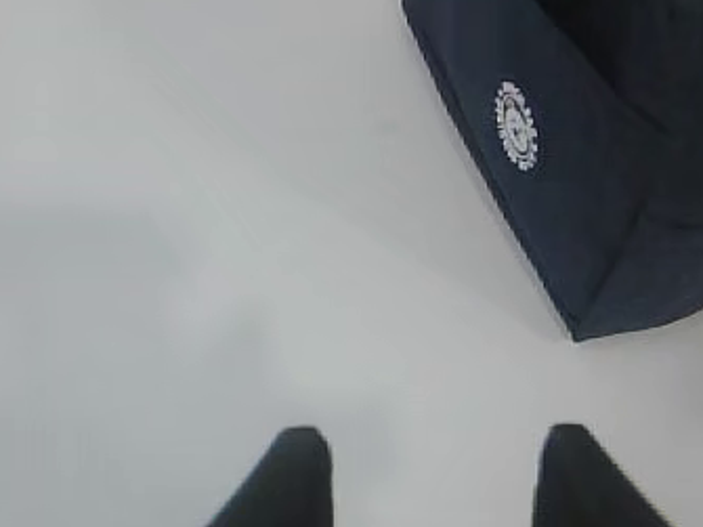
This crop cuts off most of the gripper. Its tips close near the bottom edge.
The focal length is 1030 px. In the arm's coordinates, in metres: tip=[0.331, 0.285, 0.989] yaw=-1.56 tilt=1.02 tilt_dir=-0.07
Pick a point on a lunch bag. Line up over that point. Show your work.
Lunch bag: at (687, 34)
Going straight down, the gripper lands: below the image
Gap right in the image ≈ 0.073 m
Gap up in the image ≈ 0.154 m
Image right, in the arm's axes = (cos(yaw), sin(yaw)) = (cos(-1.56), sin(-1.56)) = (0.011, -1.000)
Image up, in the arm's axes = (-sin(yaw), cos(yaw)) = (1.000, 0.011)
Move = gap right × image right + gap up × image up = 0.073 × (0.011, -1.000) + 0.154 × (1.000, 0.011) = (0.155, -0.071) m
New position = tip + move = (0.331, 0.285) + (0.155, -0.071) = (0.486, 0.214) m
Distance to move = √(0.155² + (-0.071)²) = 0.170 m
Lined up already (within 0.02 m)? 0.170 ≥ 0.02, so no
